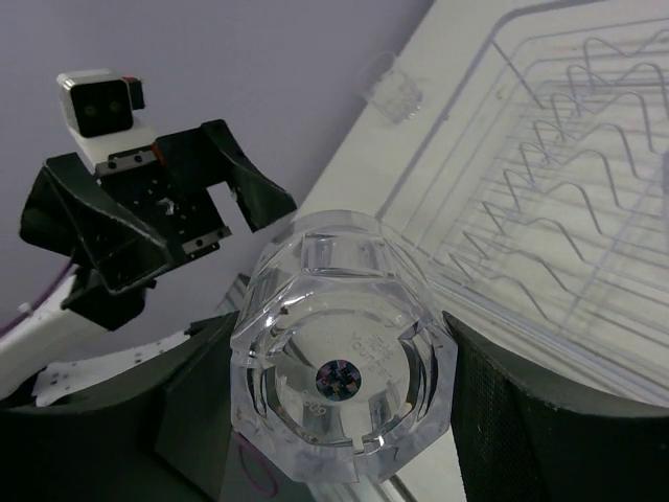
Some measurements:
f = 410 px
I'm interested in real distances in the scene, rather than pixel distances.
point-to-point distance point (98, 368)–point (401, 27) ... 31.7 inches
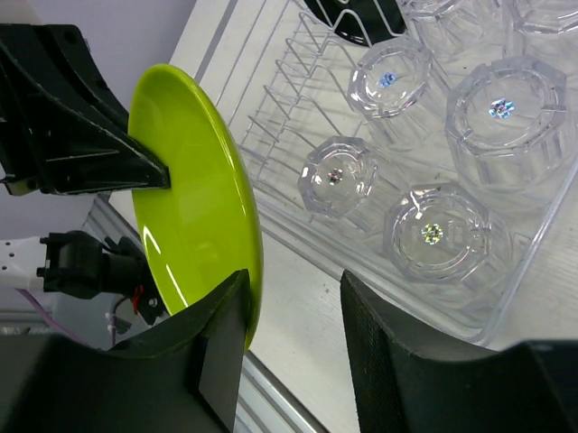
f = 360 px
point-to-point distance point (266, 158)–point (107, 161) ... 11.0 inches
